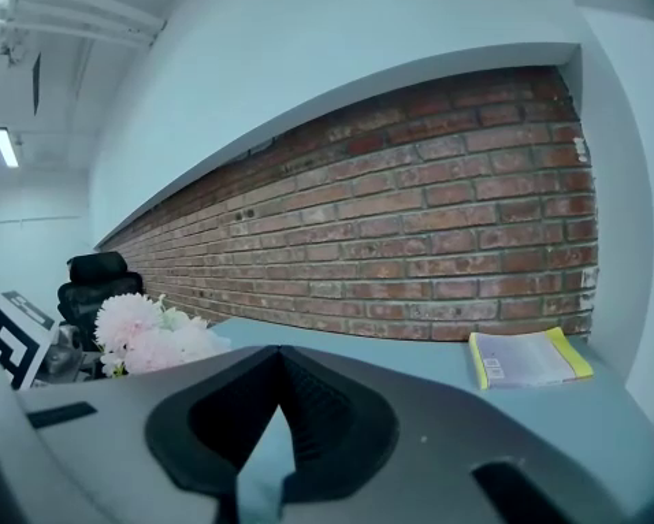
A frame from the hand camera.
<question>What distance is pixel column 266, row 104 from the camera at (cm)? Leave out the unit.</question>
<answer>48</answer>
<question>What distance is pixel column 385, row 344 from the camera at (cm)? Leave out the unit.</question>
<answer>58</answer>
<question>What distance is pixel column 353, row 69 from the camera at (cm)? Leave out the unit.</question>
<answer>37</answer>
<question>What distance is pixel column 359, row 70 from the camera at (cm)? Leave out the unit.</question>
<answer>37</answer>
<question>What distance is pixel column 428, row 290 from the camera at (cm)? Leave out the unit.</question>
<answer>54</answer>
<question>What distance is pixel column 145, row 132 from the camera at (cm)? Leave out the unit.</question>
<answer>83</answer>
